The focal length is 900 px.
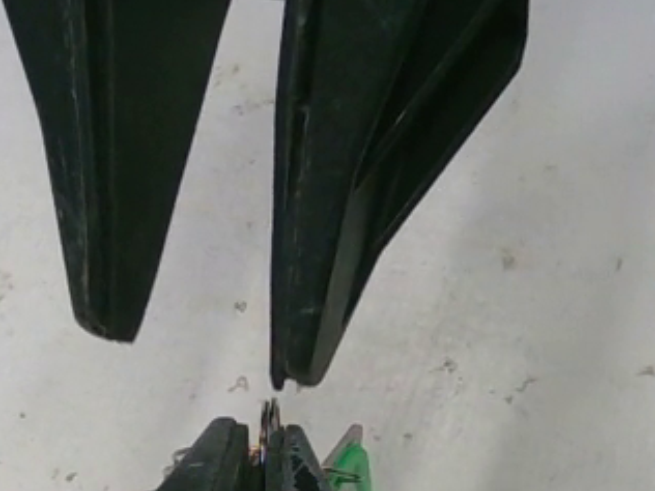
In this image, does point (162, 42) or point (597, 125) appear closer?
point (162, 42)

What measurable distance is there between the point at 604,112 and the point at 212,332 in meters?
0.203

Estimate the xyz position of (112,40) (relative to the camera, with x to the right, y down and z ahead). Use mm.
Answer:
(-33, -32, 142)

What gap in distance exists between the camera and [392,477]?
0.307 metres

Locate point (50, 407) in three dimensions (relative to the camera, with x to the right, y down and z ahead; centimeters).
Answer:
(-10.7, 6.2, 33.7)

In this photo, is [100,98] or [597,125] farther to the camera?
[597,125]

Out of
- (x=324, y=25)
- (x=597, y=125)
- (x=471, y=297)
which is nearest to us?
(x=324, y=25)

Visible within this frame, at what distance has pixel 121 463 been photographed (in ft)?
1.047

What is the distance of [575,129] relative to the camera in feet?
1.346

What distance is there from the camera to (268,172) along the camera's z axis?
409mm

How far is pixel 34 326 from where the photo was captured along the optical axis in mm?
364

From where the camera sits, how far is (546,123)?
414mm

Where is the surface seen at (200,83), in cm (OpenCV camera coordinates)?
(-2.5, -3.2, 18.0)

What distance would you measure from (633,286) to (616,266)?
0.011 meters

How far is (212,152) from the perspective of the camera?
0.421 meters

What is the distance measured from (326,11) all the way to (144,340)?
24.8 centimetres

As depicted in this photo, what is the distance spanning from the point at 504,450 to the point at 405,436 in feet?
0.115

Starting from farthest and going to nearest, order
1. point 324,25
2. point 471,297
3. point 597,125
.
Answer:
point 597,125 → point 471,297 → point 324,25

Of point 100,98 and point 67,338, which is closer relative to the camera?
point 100,98

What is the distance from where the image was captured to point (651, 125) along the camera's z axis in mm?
408

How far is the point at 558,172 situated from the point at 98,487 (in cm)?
23.0

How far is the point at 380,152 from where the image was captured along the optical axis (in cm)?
14.5
